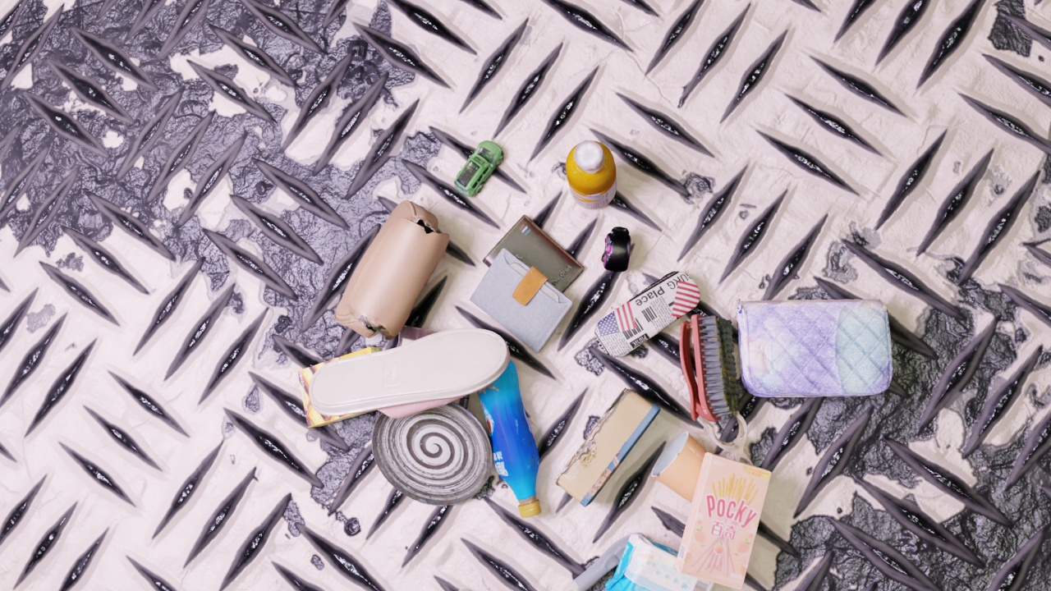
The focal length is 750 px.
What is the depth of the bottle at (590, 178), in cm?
102.5
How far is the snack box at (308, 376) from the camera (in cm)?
109.2
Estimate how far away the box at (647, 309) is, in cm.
107.5
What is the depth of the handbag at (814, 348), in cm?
102.7
